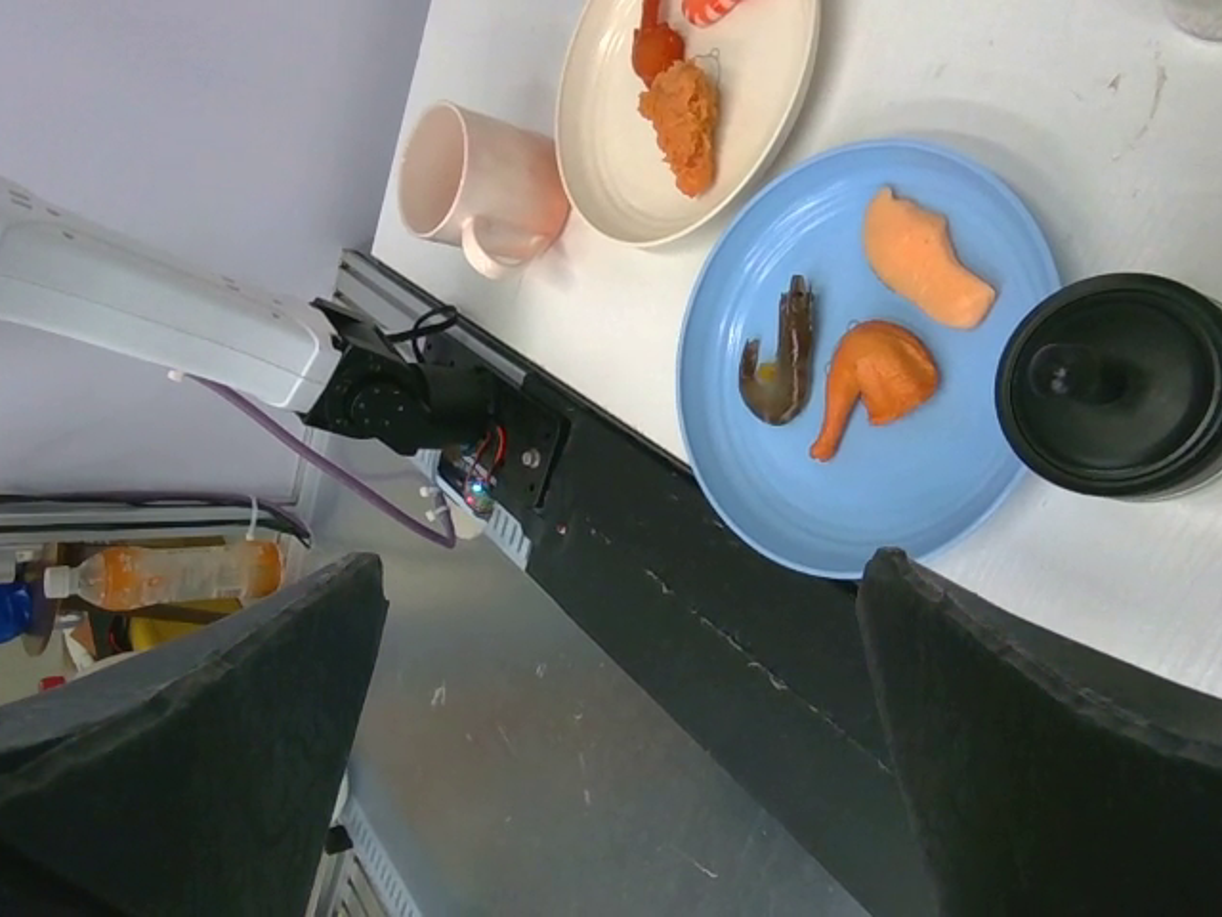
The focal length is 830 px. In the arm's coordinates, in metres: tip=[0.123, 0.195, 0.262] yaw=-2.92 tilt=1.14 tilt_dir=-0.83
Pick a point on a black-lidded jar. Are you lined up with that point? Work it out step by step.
Black-lidded jar: pixel (1137, 383)
Where the gripper would land, going straight down: (1096, 522)
Error right in the picture ≈ 0.045 m
Error up in the picture ≈ 0.041 m
Picture right, in the arm's axes = (cos(yaw), sin(yaw)) = (cos(-2.92), sin(-2.92)) = (-0.976, -0.220)
Picture up, in the arm's axes = (-sin(yaw), cos(yaw)) = (0.220, -0.976)
Move = error right · picture right + error up · picture up = 0.045 · (-0.976, -0.220) + 0.041 · (0.220, -0.976) = (-0.035, -0.050) m
Goal = tip + move = (0.123, 0.195) + (-0.035, -0.050) = (0.088, 0.145) m
Length of the move = √((-0.035)² + (-0.050)²) = 0.061 m
Lined up (within 0.02 m)? 0.061 ≥ 0.02, so no
